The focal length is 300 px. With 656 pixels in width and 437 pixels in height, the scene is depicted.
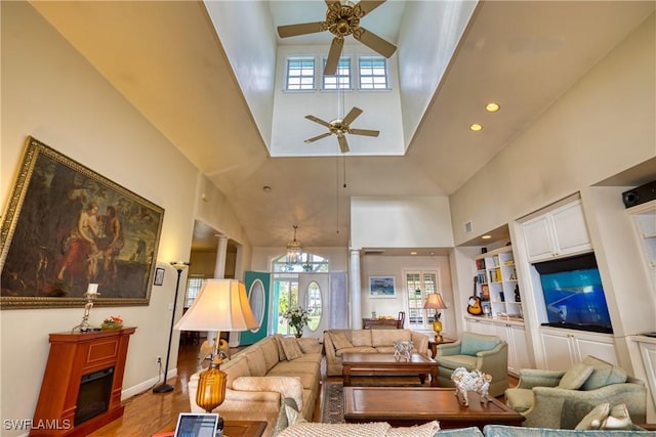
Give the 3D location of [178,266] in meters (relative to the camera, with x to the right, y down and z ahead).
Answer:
(-2.46, 0.79, 4.93)

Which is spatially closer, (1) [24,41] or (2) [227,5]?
(1) [24,41]

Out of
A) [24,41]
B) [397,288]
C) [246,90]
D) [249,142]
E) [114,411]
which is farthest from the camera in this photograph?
[397,288]

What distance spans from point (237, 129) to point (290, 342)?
3.66 metres

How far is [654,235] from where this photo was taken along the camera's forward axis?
3.03 meters

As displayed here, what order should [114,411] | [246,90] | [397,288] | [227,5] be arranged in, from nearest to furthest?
1. [114,411]
2. [227,5]
3. [246,90]
4. [397,288]

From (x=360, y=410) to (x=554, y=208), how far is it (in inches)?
139

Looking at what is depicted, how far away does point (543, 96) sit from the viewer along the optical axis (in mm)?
3787

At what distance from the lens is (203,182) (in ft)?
19.8

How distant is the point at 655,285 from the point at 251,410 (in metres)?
4.01

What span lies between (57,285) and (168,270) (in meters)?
2.00

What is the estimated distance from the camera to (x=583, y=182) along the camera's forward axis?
11.0ft

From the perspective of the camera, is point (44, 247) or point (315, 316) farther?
point (315, 316)

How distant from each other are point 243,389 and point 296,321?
3.30 metres

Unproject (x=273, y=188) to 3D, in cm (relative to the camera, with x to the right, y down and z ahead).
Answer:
(-132, -71, 717)

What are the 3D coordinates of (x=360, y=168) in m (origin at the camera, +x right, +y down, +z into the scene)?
(0.70, -1.09, 6.46)

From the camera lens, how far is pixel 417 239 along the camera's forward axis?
6.87 meters

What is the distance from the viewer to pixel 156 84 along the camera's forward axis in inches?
151

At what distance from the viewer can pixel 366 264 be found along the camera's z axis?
8.40 m

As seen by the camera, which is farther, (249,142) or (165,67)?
(249,142)

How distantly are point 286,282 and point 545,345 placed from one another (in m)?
6.92

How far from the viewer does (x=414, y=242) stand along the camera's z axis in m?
6.87

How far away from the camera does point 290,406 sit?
156cm
